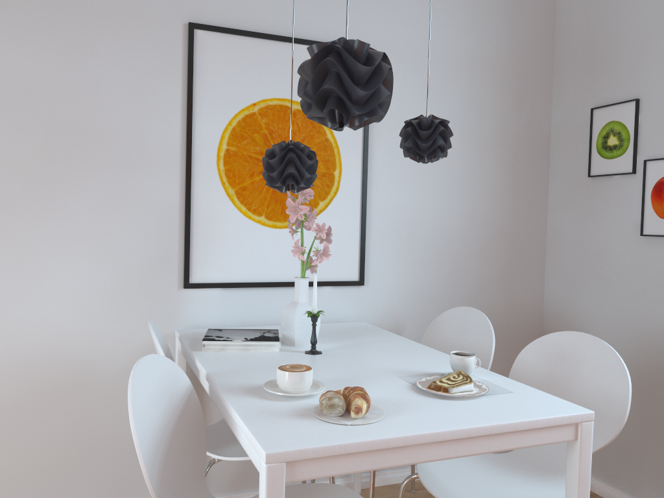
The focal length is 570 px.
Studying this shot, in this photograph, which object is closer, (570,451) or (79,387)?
(570,451)

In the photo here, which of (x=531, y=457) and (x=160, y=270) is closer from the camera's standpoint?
(x=531, y=457)

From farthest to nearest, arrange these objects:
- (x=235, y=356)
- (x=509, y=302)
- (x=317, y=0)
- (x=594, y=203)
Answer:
(x=509, y=302), (x=594, y=203), (x=317, y=0), (x=235, y=356)

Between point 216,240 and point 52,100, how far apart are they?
79 cm

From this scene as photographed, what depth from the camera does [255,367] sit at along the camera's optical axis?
173cm

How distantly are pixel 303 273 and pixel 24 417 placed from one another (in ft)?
3.81

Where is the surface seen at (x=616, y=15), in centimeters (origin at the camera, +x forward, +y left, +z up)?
(259, -136, 102)

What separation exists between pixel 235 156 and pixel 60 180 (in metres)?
0.67

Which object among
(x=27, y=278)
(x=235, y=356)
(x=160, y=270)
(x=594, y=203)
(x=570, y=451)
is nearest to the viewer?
(x=570, y=451)

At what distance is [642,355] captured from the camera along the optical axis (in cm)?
245

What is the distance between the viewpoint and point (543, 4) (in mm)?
2900

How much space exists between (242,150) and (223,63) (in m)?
0.35

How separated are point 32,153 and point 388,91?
130cm

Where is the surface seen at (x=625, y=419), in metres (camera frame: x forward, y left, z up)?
(1.69, -0.91, -0.52)

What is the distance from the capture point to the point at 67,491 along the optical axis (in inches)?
86.1

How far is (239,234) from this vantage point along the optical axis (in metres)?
2.37

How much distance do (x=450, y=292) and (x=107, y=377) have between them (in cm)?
158

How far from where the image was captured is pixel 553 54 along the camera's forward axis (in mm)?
2935

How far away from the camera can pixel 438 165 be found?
2.72m

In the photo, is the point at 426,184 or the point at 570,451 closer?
the point at 570,451

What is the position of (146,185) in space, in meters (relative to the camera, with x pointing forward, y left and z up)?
(2.24, 0.66, 0.22)

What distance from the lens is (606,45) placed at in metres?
2.64

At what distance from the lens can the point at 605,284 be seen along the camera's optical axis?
2.63m
